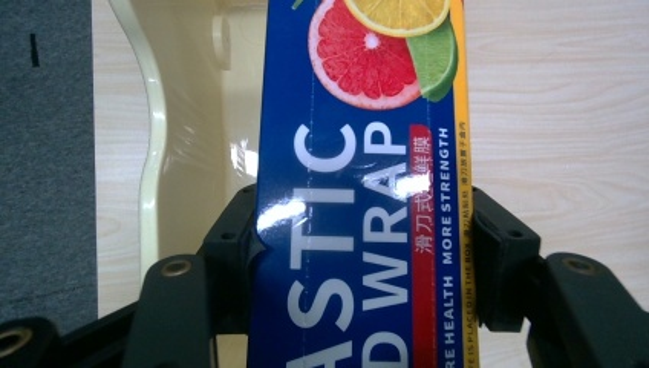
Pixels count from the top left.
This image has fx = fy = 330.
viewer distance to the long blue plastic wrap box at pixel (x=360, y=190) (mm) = 77
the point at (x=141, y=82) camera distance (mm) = 343
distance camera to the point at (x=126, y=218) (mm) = 337
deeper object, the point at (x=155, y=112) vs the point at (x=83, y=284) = point at (x=83, y=284)
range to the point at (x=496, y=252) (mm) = 71
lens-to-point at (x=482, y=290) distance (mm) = 75
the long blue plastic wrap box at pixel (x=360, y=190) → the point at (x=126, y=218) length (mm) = 336
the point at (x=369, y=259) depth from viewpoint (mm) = 75
